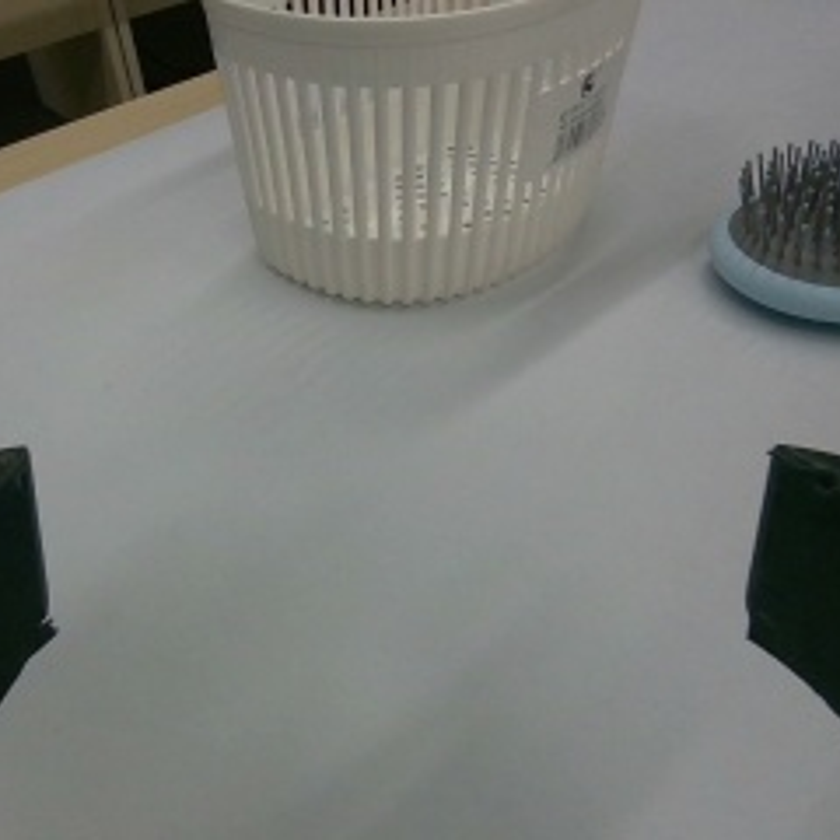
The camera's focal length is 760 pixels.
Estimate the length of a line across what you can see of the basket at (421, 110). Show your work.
Actual size ≈ 13.3 cm
Edge pixels: (236, 152), (600, 152)
Apparent size = 600 − 236 = 364 px
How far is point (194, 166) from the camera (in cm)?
37.8
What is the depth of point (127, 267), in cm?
31.5
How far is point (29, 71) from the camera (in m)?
1.914
